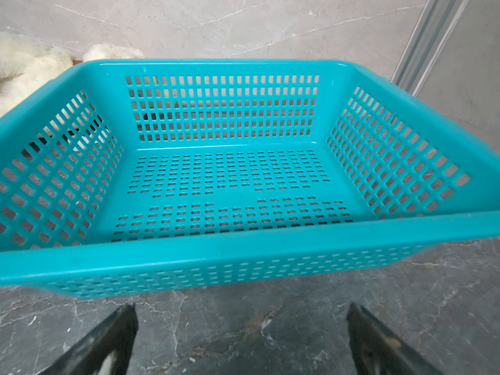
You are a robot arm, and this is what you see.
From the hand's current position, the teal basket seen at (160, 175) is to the left.
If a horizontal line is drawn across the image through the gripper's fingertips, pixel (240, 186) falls above it.
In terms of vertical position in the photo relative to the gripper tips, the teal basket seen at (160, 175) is further up.
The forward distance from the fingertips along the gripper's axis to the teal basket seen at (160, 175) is 0.183 metres.
